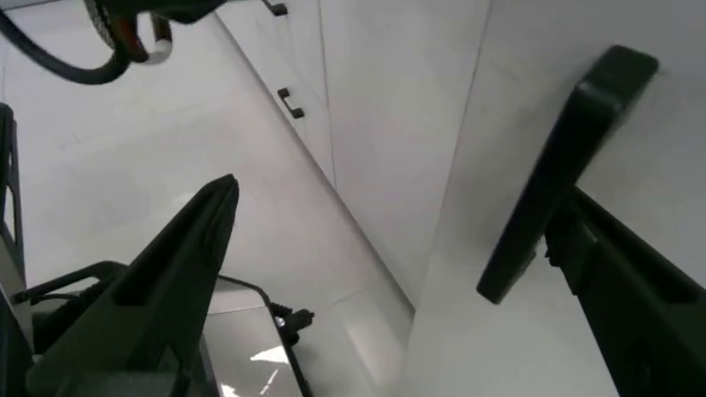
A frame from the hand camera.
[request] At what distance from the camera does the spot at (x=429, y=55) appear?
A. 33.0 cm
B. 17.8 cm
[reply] A
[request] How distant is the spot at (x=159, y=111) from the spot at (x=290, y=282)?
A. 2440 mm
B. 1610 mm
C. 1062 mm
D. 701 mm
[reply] D
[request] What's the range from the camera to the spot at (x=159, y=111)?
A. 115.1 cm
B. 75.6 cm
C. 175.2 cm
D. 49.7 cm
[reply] A
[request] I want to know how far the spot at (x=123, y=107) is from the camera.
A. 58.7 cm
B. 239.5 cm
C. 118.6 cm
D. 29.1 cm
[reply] C
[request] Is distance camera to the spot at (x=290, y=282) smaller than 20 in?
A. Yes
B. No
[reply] B
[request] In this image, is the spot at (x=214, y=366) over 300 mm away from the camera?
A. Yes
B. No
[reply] A
